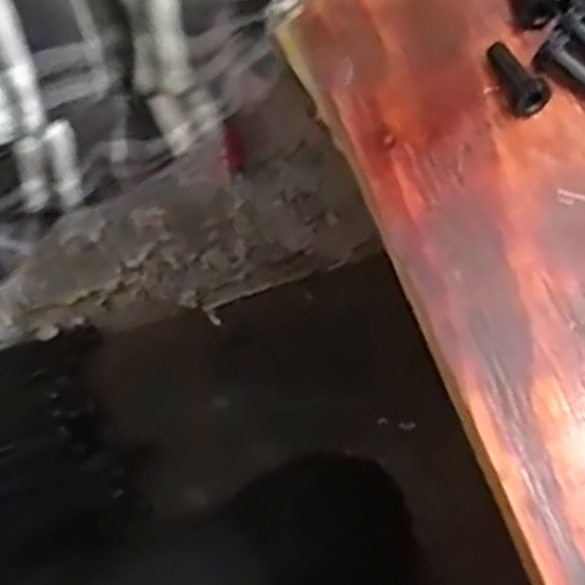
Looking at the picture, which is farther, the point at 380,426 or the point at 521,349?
the point at 380,426

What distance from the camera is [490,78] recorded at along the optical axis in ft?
1.329

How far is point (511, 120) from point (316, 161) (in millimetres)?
591

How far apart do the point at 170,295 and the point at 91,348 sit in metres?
0.129

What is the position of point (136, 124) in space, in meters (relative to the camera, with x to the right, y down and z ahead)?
(-0.052, -0.057, 0.305)

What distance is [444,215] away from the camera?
0.373 m

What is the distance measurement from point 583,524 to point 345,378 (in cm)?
86.2

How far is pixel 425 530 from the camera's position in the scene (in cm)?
109.4

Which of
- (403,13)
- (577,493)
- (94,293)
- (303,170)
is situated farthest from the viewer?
(94,293)

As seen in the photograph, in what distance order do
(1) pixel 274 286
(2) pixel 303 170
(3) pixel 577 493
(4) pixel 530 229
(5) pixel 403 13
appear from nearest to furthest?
(3) pixel 577 493 < (4) pixel 530 229 < (5) pixel 403 13 < (2) pixel 303 170 < (1) pixel 274 286

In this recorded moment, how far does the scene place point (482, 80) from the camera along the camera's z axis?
40.5cm

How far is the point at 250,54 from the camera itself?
1.026 feet

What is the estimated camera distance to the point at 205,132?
1.035ft

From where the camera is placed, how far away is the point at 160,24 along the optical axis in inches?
10.80

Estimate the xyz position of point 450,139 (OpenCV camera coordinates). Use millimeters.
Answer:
(71, -68, 392)

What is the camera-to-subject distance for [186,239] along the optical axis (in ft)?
3.443

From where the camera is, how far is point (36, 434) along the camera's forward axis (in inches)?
40.32

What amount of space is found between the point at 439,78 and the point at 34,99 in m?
0.201

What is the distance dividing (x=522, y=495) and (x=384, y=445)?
82.7cm

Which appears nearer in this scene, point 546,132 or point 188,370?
point 546,132

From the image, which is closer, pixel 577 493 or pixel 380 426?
pixel 577 493

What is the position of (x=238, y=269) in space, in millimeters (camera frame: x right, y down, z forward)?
(-69, -29, 1150)

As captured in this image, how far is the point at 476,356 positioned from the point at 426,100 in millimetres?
130
